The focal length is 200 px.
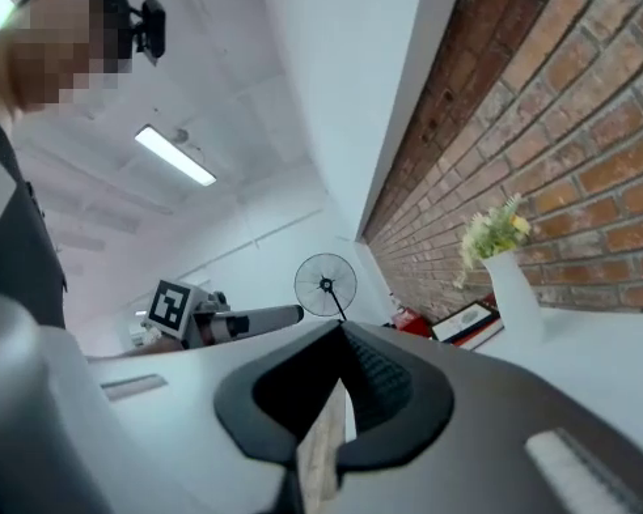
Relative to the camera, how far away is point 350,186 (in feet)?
4.582

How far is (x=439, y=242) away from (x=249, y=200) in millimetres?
3245

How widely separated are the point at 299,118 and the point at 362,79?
2.190 meters

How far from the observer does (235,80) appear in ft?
4.795

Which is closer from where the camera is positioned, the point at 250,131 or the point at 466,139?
the point at 466,139

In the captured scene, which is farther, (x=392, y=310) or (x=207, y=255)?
(x=207, y=255)

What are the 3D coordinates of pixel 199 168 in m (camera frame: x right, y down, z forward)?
(-1.571, -1.070, 2.158)

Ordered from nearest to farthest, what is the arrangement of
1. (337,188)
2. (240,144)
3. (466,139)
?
(466,139) → (337,188) → (240,144)

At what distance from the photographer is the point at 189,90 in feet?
4.452

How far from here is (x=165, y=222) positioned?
11.708 ft

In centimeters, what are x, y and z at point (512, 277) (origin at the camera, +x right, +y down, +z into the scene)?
(40.0, 6.0, 31.2)

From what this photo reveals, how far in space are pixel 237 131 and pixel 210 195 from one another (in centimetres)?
164.3

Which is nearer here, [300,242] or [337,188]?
[337,188]

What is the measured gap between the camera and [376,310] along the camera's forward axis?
291.3 centimetres

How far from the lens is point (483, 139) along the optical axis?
0.333 metres

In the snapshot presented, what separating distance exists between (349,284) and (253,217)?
1973 millimetres

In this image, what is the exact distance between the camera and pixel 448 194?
0.590 metres

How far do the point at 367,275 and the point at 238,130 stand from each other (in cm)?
271.6

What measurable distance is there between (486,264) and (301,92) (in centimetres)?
179.9

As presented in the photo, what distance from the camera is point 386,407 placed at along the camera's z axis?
0.244 feet

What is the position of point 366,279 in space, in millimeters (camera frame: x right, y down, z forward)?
(670, 347, 2960)

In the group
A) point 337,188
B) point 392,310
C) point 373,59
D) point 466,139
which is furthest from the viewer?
point 392,310

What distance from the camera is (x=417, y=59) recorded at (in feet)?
0.884
